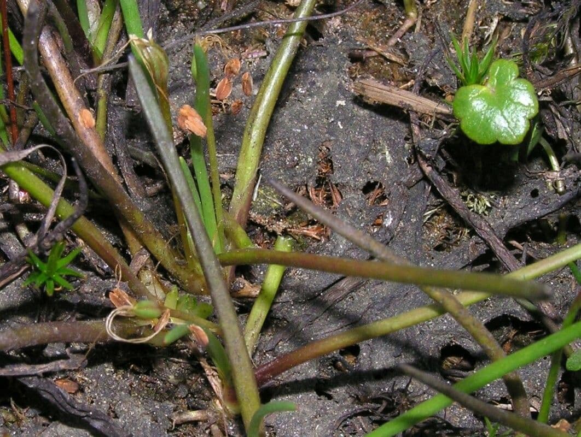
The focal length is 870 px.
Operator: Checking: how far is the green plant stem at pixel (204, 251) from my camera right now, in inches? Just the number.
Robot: 2.9
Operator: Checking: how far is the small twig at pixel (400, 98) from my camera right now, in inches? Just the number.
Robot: 3.8
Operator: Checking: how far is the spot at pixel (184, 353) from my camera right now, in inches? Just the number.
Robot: 3.5
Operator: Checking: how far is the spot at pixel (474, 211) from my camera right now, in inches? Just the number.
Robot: 3.8
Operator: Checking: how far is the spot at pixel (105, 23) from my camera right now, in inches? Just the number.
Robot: 3.6
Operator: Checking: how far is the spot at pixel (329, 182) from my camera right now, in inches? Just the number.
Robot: 3.8
